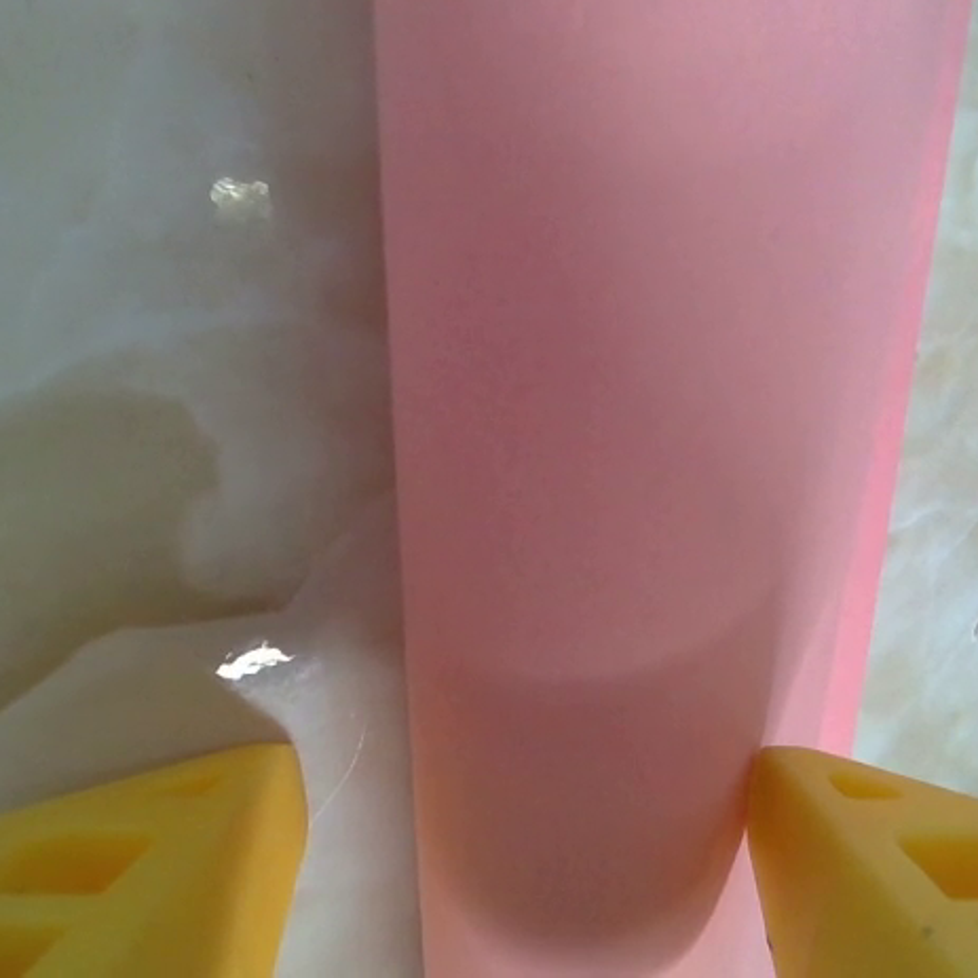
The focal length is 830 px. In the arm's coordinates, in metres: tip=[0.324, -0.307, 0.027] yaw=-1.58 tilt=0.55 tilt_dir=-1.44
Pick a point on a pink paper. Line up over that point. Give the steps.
Pink paper: at (662, 174)
Spot straight below the gripper: (525, 781)
Error right in the picture ~ 0.014 m
Error up in the picture ~ 0.064 m
Picture right, in the arm's axes = (cos(yaw), sin(yaw)) = (cos(-1.58), sin(-1.58)) = (-0.009, -1.000)
Picture up, in the arm's axes = (-sin(yaw), cos(yaw)) = (1.000, -0.009)
Move = error right * picture right + error up * picture up = 0.014 * (-0.009, -1.000) + 0.064 * (1.000, -0.009) = (0.064, -0.015) m
Target = tip + move = (0.324, -0.307) + (0.064, -0.015) = (0.388, -0.322) m
Distance to move = sqrt(0.064**2 + (-0.015)**2) = 0.066 m
Lined up before moving (within 0.02 m)? 0.066 >= 0.02, so no
